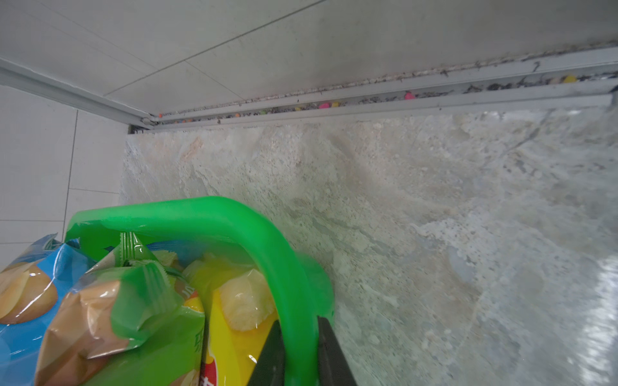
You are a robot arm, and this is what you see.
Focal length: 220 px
Given pixel x=513, y=70 and pixel x=286, y=45, return the one farther from the camera. Answer: pixel x=286, y=45
Can you estimate how far pixel x=382, y=237 is from pixel x=513, y=70? Answer: about 13.2 centimeters
Give me the range from the camera to pixel x=325, y=152. Answer: about 18.0 centimeters
How far away does pixel x=497, y=85 sit from the point where this was shot? Answer: about 14.6 centimeters
distance from camera to pixel x=382, y=237? Answer: about 15.1 centimeters
